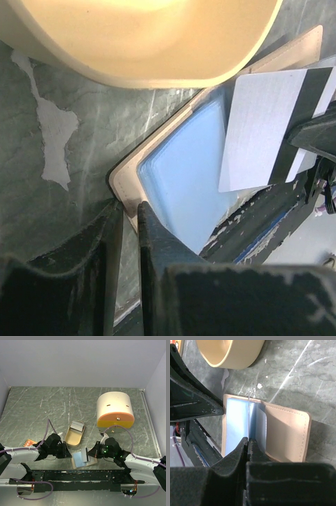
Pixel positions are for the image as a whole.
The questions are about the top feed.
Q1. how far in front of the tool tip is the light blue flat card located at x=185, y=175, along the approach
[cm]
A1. About 2.3 cm

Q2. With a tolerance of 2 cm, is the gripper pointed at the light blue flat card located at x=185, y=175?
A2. No

